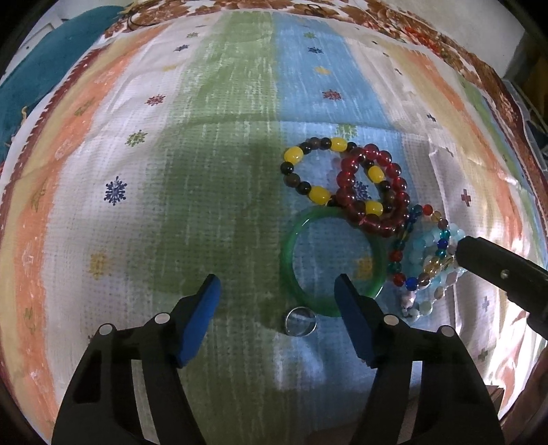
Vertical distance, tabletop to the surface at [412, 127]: 0.7 inches
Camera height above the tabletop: 5.0 inches
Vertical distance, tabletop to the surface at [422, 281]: 0.6 inches
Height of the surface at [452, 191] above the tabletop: 0.6 inches
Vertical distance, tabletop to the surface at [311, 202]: 0.0 inches
